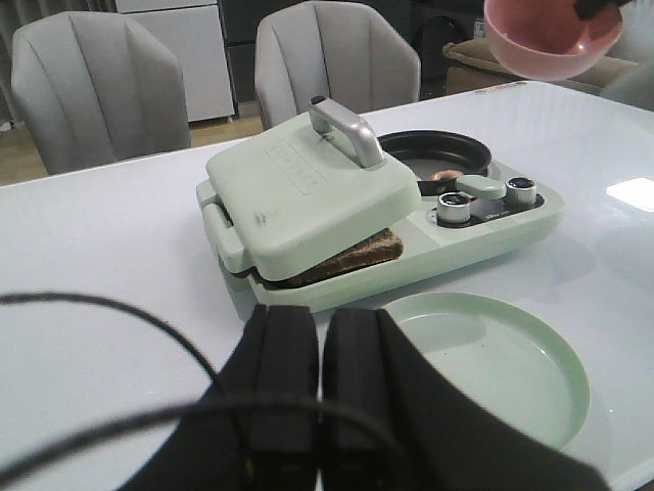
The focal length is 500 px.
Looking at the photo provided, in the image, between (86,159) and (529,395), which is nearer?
(529,395)

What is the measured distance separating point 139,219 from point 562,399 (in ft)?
1.802

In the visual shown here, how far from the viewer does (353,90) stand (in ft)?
4.795

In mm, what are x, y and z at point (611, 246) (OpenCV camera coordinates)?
(316, 26, 564)

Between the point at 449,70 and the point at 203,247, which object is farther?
the point at 449,70

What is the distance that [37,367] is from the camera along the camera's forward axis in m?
0.457

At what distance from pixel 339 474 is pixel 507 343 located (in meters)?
0.397

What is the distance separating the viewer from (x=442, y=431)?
0.230ft

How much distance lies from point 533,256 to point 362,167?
231 millimetres

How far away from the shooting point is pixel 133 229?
2.186ft

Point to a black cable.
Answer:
(105, 302)

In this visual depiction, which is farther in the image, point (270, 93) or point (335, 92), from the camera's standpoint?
point (335, 92)

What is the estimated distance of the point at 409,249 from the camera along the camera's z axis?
1.570ft

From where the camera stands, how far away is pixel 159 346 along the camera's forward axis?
471mm

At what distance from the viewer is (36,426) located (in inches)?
15.79

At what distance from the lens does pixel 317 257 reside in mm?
427

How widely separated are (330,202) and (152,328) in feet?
0.718

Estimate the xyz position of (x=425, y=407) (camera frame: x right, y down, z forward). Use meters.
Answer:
(0.015, 0.028, 0.076)
